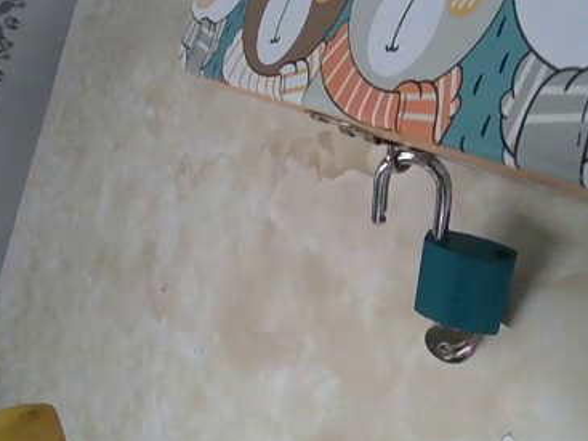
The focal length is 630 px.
Prompt: Distance, the spot at <511, 66> to the table at <181, 351>? No need to be exact.
Response: 26 centimetres

Prompt: What is the distance between the camera and the table at <181, 351>? No need to be exact.
Response: 32 centimetres

Prompt: Measure how much further back the spot at <523, 223> is relative to the spot at <566, 64>. No need to be exact.
Response: 9 centimetres

